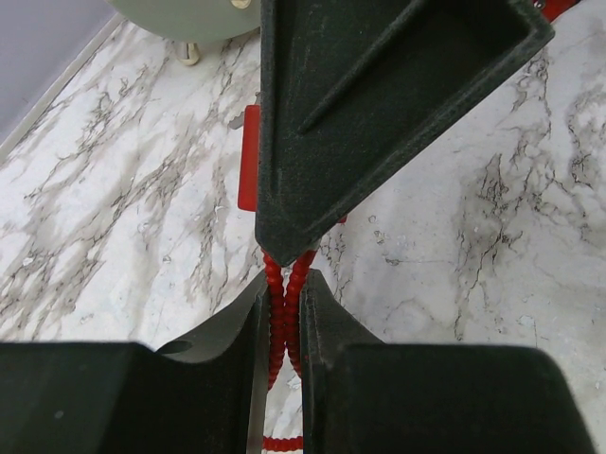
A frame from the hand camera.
- Distance of the spot at x=247, y=161 from the lens? [centimeters]
- Approx. 10.9 cm
- Depth estimate for the spot at pixel x=312, y=342, please. [centimeters]
- Approx. 7.8 cm
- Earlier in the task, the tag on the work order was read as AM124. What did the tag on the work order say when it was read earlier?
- It said AM124
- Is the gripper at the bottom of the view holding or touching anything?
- Yes, its black fingers are closed around a red, ridged cord.
- In the actual world, the spot at pixel x=522, y=256 is how far from the spot at x=247, y=161? [centimeters]
- Approx. 19.6 cm
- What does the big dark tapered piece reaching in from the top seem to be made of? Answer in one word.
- Plastic
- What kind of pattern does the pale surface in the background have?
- Grey marble-like veining
